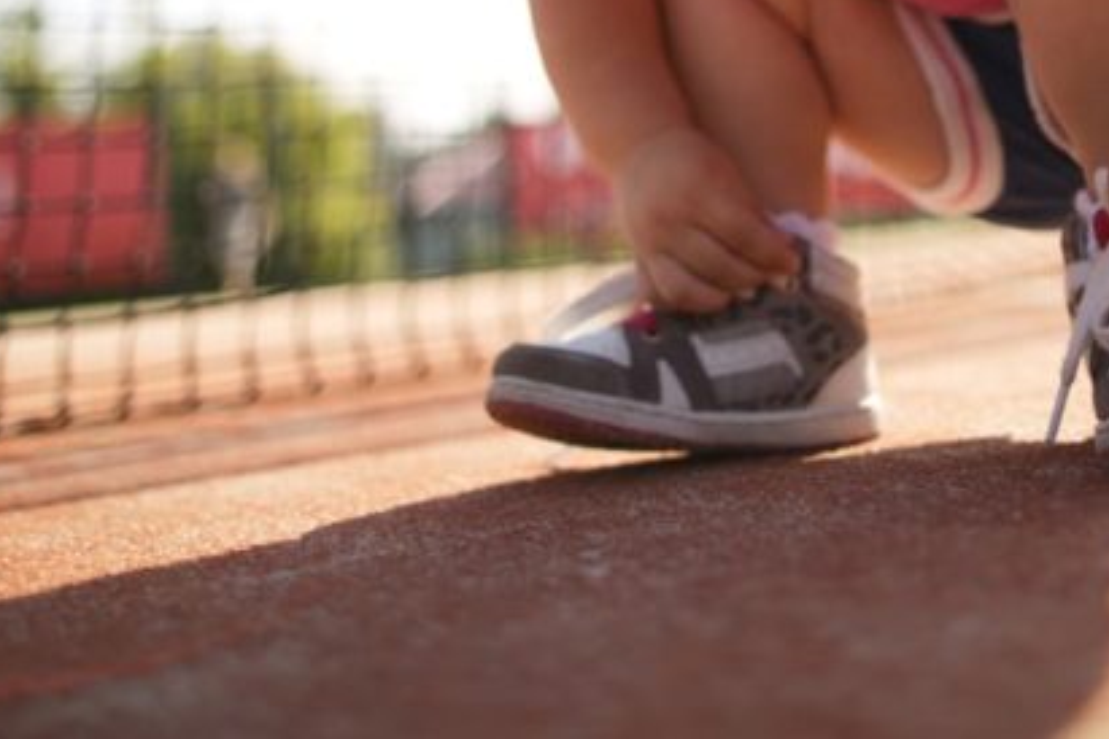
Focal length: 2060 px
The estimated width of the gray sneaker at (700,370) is 2.1 inches.
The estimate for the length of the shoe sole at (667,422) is 5.9 inches.
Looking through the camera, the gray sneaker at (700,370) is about 31.8 inches away.
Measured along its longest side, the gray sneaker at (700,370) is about 5.9 inches.
